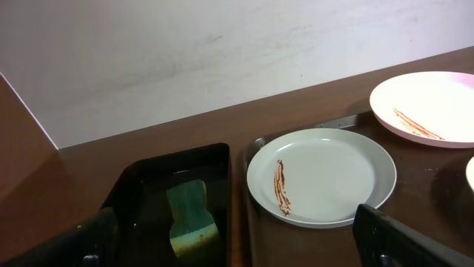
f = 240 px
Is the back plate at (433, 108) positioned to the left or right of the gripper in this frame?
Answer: Right.
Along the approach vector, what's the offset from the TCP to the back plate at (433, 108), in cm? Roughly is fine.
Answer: 29 centimeters.
